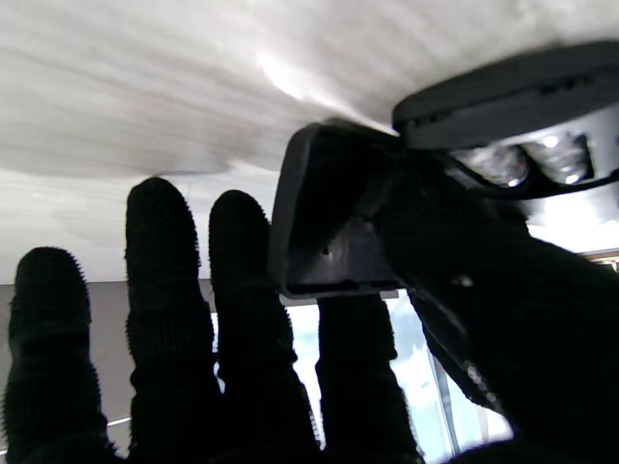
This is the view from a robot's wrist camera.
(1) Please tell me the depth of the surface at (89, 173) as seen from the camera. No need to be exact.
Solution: 90 mm
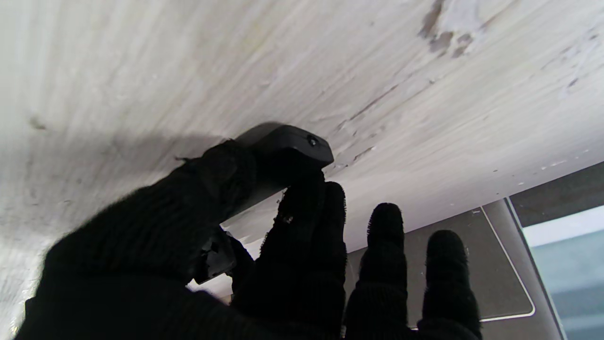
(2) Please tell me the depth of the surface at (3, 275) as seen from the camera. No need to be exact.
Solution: 186 mm
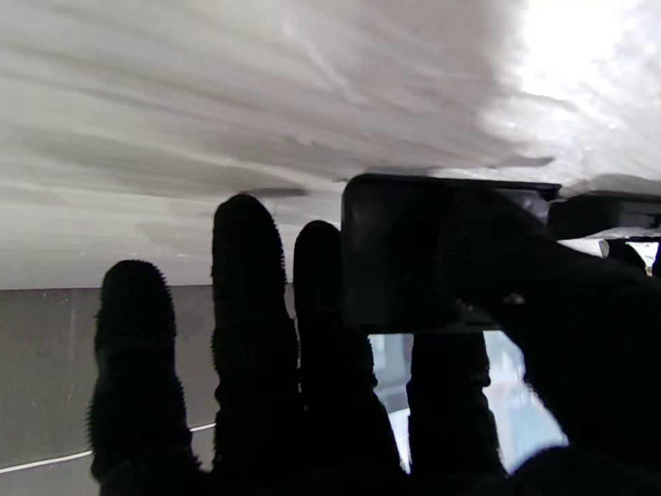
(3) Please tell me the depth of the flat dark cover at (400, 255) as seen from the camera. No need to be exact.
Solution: 94 mm
